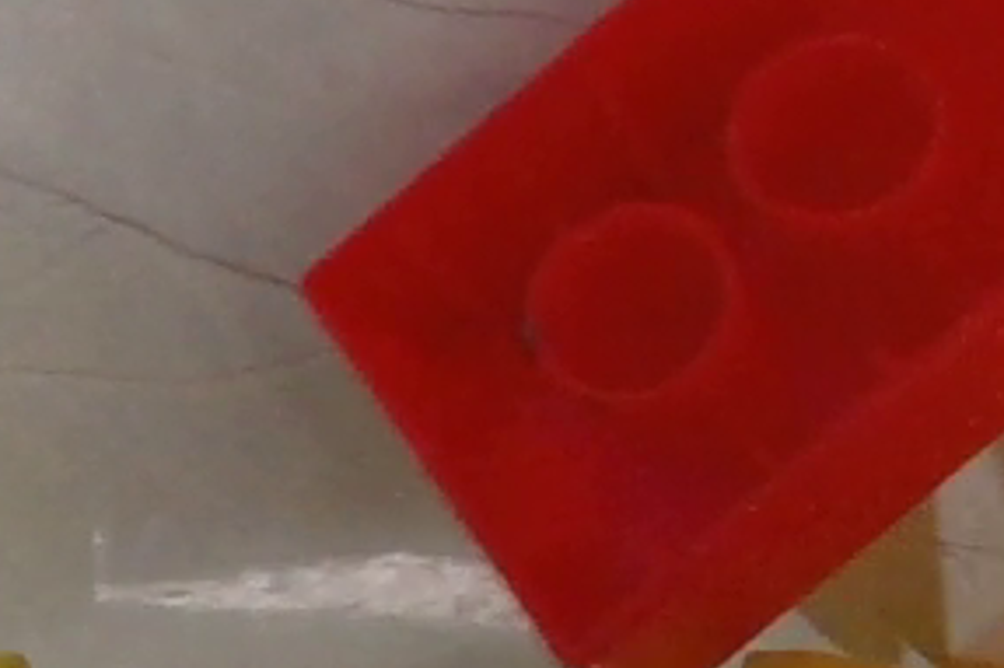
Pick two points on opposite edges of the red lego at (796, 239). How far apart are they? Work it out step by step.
Physical span: about 3.8 cm
Endpoints: (603, 17), (980, 450)
Span in the image = sqrt((980 - 603)^2 + (450 - 17)^2) = 574 px
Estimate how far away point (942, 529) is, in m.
0.12
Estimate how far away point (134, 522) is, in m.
0.11
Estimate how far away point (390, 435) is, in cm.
10.8
